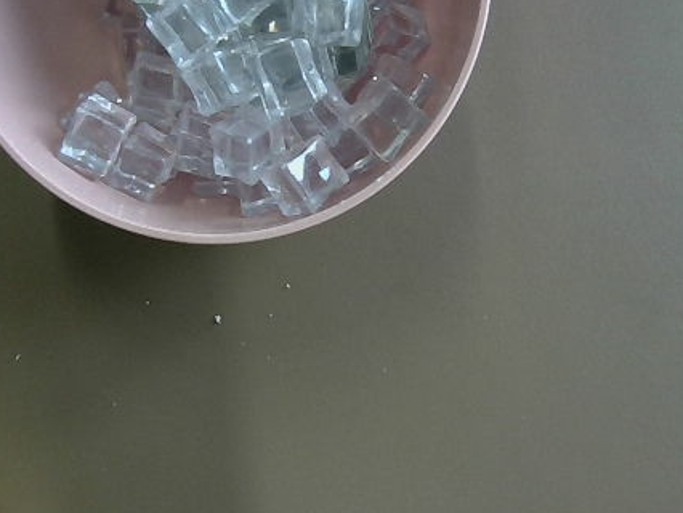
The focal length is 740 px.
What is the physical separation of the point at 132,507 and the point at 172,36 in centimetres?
22.3

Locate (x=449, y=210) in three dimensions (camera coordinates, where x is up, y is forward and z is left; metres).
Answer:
(0.022, 0.360, -0.053)

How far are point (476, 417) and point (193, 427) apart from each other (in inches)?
5.40

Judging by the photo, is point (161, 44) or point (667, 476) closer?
point (161, 44)

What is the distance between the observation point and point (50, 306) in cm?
36.1

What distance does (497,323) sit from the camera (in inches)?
14.13

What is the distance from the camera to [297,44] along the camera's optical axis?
0.28 meters

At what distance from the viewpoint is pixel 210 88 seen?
279 millimetres

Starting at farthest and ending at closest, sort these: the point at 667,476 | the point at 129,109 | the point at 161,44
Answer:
1. the point at 667,476
2. the point at 129,109
3. the point at 161,44

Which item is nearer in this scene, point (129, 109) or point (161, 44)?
point (161, 44)

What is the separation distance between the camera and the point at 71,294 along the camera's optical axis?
0.36m

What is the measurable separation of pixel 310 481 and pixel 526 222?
16.4cm

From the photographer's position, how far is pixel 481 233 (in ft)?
1.18

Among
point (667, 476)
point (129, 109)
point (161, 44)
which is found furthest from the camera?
point (667, 476)

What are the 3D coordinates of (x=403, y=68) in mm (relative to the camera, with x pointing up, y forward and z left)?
(75, 292, -24)

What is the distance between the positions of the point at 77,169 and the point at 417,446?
0.657 feet

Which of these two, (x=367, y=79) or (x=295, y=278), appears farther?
(x=295, y=278)

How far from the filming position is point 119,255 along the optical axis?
361 mm

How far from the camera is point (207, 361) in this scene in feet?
1.18

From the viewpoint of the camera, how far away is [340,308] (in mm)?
360

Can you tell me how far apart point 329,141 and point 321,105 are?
0.01 metres

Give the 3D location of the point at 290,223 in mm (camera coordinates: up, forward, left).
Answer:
(12, 265, 18)
